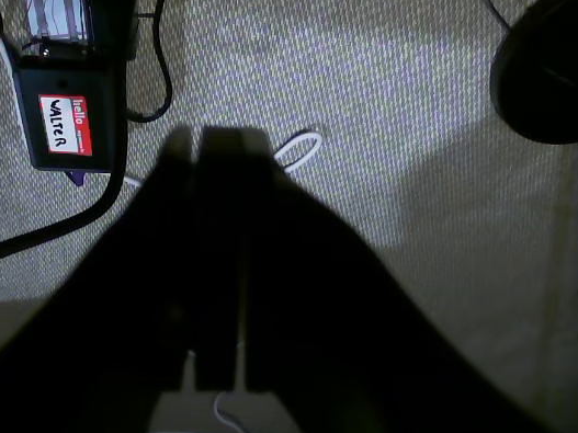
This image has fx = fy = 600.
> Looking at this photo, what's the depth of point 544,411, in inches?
~51.5 inches
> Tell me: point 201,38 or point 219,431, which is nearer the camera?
point 201,38
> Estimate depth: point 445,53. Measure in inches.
~28.6 inches
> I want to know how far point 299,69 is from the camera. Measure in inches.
~28.3 inches
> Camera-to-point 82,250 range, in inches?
~34.6 inches
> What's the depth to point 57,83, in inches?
~23.5 inches
